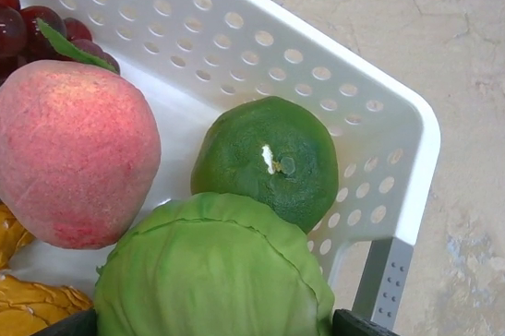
### Is the light-green cabbage less than 5 centimetres from where the fingers end? True or false?
true

### Horizontally speaking, is the peach right of the tool tip? True or false?
false

### Along the gripper's pointing direction, would the peach lie beyond a 2.5 centimetres advance? True or false?
true

